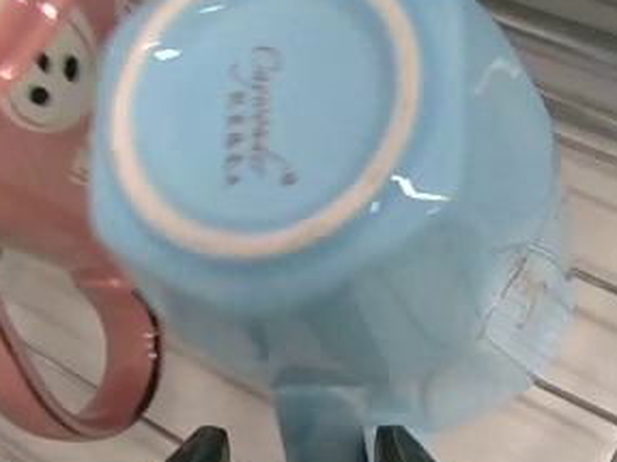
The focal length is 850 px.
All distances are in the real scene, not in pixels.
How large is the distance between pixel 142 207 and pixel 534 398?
145 millimetres

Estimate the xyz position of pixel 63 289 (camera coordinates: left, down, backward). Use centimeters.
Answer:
(8.3, 2.0, -28.7)

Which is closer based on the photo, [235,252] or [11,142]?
[235,252]

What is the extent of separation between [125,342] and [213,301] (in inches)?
4.36

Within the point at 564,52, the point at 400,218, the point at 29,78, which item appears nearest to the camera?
the point at 400,218

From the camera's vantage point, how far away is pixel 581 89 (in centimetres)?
25.3

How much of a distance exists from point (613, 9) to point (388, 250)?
0.154 m

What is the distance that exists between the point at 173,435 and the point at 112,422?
44 millimetres

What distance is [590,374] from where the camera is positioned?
0.231 metres

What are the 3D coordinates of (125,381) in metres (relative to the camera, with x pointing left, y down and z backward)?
(0.049, 0.041, -0.225)

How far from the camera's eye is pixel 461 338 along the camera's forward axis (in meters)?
0.139

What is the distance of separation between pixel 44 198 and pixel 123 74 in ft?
0.135

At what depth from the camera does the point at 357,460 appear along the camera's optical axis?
14.4cm

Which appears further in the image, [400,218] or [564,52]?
[564,52]

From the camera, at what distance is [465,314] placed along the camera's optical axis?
5.33 inches

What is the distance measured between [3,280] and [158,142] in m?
0.187

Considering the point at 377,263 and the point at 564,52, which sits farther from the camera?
the point at 564,52

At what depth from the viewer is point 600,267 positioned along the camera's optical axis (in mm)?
239

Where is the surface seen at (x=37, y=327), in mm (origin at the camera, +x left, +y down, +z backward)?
(92, 33, -286)

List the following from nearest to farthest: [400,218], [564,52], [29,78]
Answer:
[400,218], [29,78], [564,52]

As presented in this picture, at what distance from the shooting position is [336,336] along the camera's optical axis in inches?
4.96

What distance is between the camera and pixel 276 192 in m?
0.123

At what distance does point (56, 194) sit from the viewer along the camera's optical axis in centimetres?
16.5
